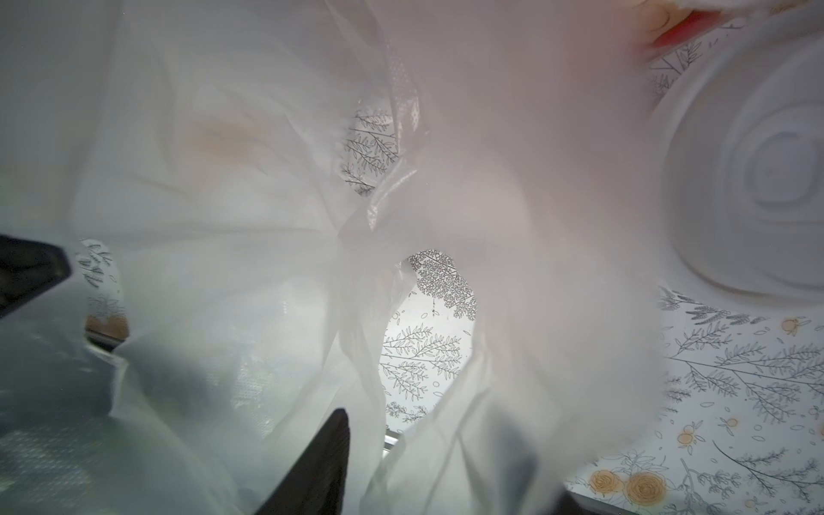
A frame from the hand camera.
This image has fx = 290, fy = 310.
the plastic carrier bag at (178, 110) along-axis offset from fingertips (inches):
10
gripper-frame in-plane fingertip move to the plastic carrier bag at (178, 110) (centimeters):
24 to the left, then 8 up
